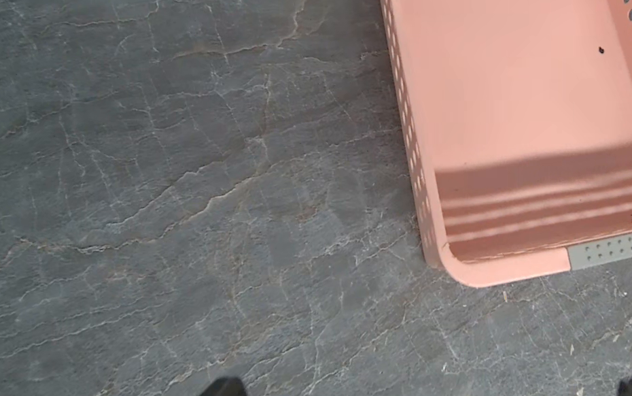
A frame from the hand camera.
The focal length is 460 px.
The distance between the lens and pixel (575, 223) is 29 centimetres.
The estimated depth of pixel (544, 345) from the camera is 28 centimetres.
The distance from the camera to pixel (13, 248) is 31 centimetres.
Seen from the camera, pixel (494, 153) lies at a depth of 30 centimetres.
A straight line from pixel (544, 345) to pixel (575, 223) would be 8 centimetres long.
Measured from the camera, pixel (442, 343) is 28 centimetres away.
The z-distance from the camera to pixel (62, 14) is 34 centimetres.
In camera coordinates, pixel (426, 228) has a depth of 27 centimetres.
